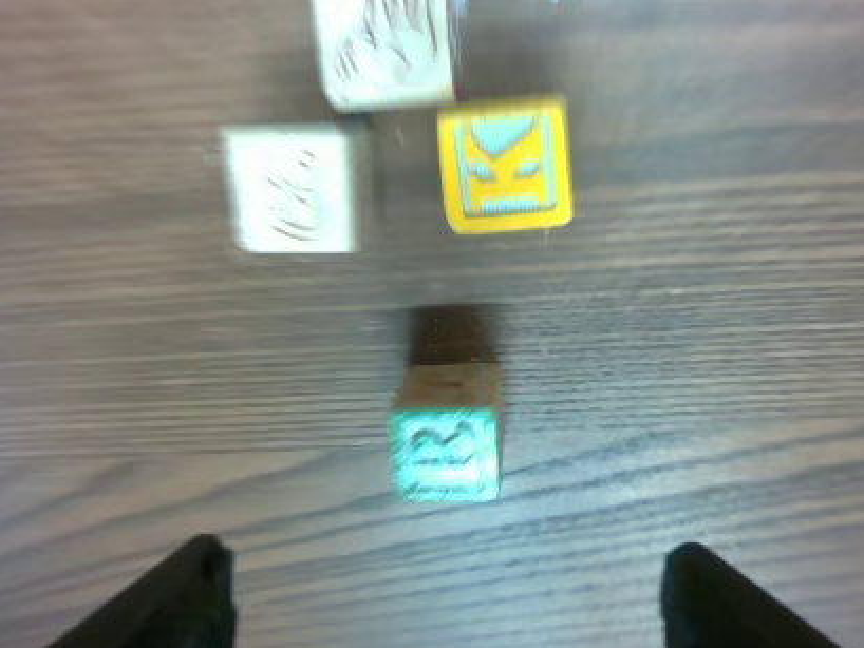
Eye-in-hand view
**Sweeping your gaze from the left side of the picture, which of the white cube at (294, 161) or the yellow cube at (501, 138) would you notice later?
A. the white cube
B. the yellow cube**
B

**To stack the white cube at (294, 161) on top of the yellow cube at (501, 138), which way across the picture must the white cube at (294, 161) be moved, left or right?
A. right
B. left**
A

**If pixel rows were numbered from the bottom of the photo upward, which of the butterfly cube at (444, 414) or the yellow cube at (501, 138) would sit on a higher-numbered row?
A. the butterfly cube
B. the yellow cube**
B

